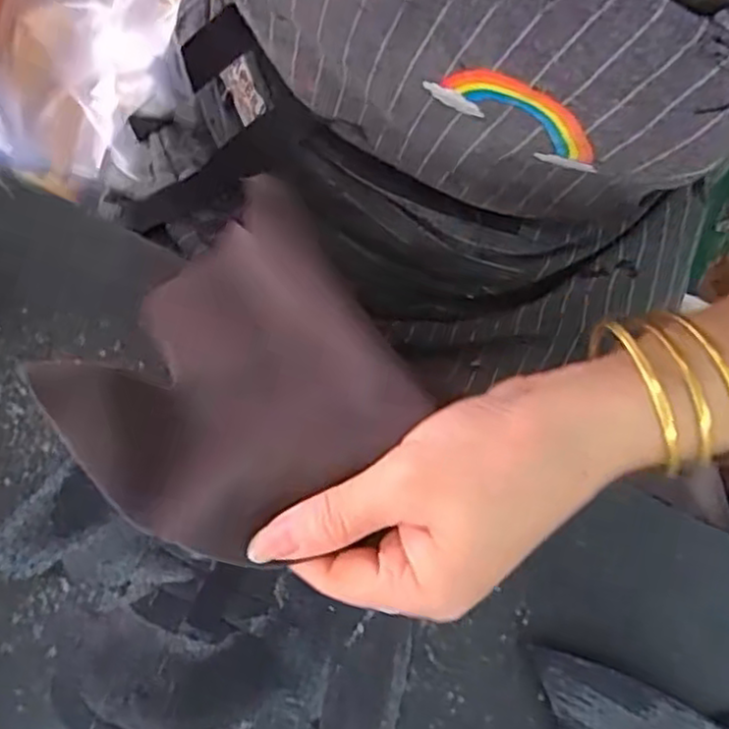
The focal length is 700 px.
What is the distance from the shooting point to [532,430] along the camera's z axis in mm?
216

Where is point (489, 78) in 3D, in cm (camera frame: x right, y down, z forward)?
(4.0, -9.1, 22.3)

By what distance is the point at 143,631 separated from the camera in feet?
1.019

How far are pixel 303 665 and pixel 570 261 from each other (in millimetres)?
253

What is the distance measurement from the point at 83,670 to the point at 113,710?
0.075 ft

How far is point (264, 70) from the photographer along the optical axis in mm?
382

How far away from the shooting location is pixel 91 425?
0.252 m

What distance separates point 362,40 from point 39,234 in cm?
18.7

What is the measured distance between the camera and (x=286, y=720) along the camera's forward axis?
31.4 centimetres

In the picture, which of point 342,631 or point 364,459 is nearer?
point 364,459

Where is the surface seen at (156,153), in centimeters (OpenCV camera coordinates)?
(-13.4, -13.6, 44.8)

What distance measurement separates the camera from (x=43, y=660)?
31.0 centimetres

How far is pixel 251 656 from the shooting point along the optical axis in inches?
12.23

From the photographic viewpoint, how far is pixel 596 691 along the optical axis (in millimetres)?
305

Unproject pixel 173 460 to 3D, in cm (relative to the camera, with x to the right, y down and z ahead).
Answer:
(-6.9, 3.4, 24.9)

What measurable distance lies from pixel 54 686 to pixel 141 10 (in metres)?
0.648

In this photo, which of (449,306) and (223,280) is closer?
(223,280)

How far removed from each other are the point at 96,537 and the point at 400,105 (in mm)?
231

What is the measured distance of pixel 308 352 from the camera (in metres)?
0.257

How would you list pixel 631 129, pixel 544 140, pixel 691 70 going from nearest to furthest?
pixel 691 70 → pixel 631 129 → pixel 544 140

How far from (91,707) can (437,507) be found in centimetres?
19.6

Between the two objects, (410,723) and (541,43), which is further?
(410,723)

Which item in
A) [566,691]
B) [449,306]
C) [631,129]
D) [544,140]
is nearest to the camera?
[631,129]
